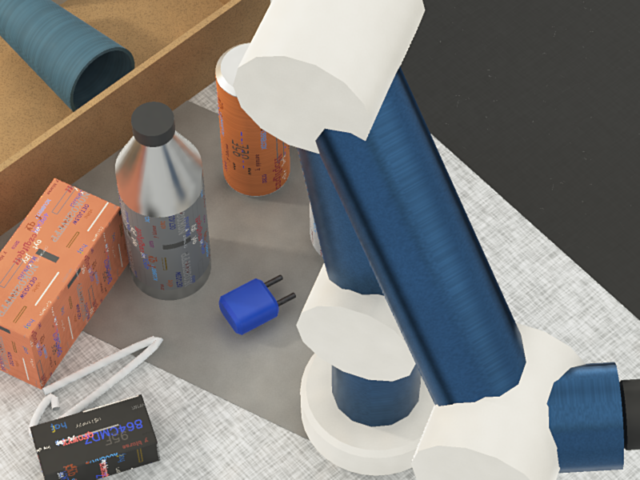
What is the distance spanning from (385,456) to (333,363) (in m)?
0.11

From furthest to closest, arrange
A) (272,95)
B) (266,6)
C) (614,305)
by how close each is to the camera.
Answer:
1. (266,6)
2. (614,305)
3. (272,95)

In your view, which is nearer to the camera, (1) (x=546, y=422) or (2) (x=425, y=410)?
(1) (x=546, y=422)

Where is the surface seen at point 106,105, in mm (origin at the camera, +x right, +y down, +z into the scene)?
(-165, -105, 1605)

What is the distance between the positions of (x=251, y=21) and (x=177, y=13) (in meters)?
0.09

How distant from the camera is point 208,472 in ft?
4.92

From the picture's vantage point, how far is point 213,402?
153.1 centimetres

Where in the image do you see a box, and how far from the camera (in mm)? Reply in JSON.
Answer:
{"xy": [56, 278], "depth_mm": 1502}

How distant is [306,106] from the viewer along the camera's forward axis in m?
1.17

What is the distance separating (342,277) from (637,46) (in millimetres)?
1473

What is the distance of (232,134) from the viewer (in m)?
1.57

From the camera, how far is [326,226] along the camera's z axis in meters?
1.29

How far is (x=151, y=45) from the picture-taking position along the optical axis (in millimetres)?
1716

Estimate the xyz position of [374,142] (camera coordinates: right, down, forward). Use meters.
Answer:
(0.031, -0.055, 1.173)

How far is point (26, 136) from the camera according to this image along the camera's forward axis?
166.5 cm

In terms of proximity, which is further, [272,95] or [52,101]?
[52,101]

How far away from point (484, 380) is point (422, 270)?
0.248 ft

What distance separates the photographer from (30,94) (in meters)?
1.69
